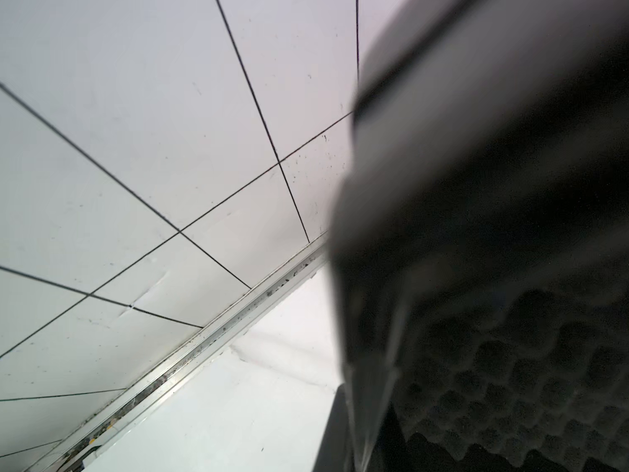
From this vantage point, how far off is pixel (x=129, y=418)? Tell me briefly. It's 260 millimeters away.
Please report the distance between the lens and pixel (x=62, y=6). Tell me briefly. Pixel (x=62, y=6) sits about 109 millimeters away.
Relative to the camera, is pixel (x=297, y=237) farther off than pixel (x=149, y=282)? Yep
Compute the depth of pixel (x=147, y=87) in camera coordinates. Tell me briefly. Around 140 millimeters.
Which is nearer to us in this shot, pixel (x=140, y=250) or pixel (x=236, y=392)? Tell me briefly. Pixel (x=140, y=250) is nearer.
